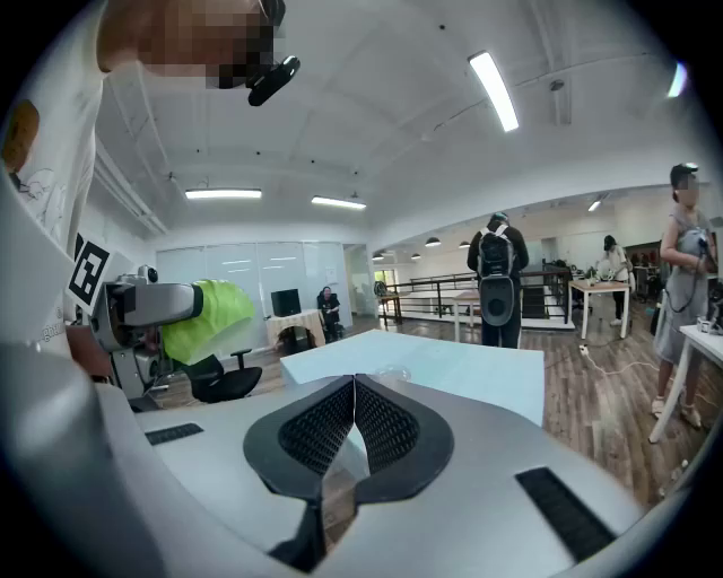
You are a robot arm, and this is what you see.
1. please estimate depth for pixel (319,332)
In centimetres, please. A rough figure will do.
Somewhere near 310 cm.
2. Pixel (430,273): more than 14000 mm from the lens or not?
No.
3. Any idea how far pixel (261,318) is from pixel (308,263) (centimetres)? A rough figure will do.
Estimated: 169 cm.
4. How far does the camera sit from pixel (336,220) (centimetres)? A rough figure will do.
I'd say 447 cm.
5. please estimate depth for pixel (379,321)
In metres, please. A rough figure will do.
Estimated at 4.70 m.
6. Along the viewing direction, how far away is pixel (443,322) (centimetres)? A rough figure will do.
About 361 cm from the camera.
